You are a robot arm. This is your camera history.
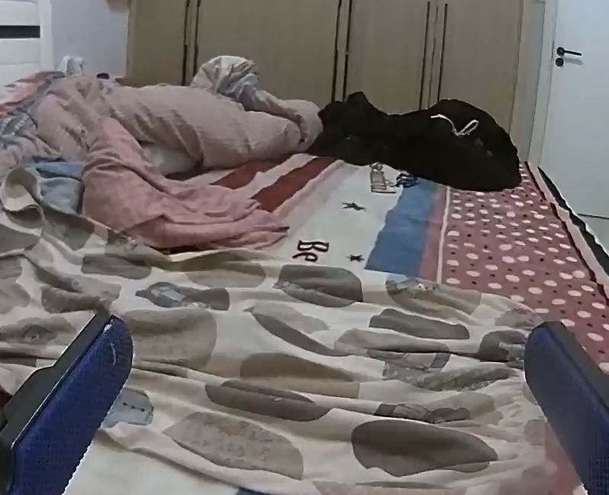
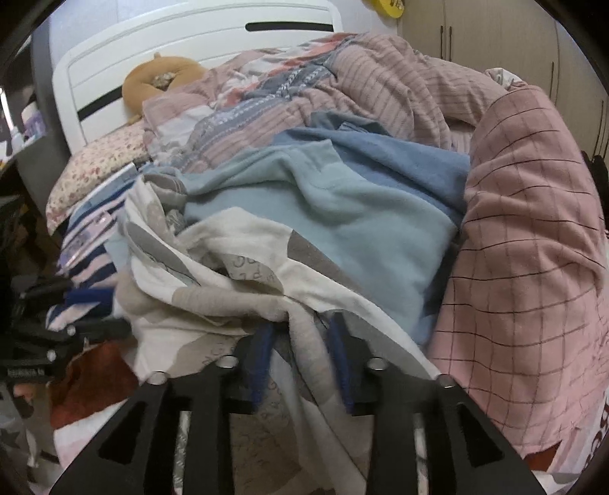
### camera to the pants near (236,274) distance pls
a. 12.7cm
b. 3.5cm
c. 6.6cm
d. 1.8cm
a

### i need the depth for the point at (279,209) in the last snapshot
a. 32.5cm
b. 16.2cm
b

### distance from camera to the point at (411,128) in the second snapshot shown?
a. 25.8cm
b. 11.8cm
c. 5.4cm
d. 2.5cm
a

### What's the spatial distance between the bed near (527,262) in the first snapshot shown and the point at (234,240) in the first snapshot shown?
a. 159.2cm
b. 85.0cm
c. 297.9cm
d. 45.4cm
d

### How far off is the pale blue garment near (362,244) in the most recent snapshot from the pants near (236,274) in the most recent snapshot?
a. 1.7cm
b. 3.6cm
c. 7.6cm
c

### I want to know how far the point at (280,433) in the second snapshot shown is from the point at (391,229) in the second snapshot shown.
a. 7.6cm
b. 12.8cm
b

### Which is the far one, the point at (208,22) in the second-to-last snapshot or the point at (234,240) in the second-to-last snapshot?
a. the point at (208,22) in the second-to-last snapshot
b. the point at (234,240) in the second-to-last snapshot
a

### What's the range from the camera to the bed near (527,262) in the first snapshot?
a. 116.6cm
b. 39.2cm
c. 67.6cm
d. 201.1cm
c

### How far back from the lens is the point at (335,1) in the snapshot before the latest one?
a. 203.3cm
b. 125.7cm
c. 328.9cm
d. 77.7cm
a

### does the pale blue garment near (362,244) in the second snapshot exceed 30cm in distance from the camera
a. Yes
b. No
b

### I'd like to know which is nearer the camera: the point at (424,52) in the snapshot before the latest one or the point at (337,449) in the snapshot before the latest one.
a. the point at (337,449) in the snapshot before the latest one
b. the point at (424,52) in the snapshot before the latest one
a

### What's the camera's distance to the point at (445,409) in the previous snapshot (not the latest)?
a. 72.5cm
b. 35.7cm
b

